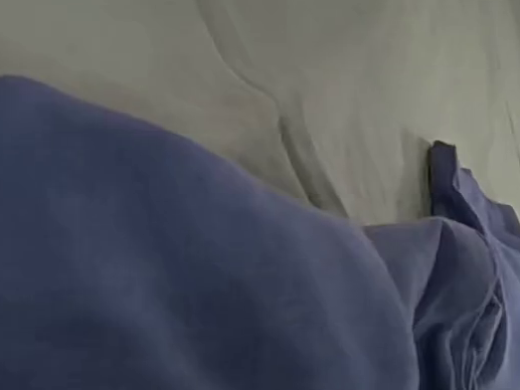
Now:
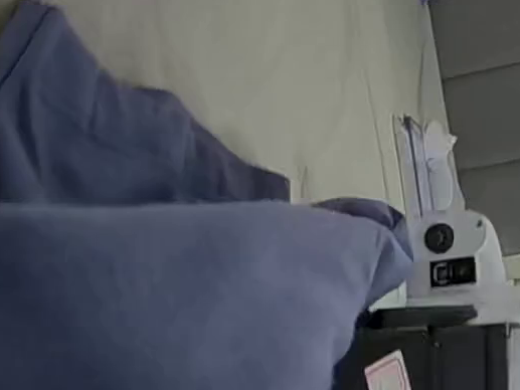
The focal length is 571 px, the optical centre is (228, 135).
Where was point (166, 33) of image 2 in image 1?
[371, 99]
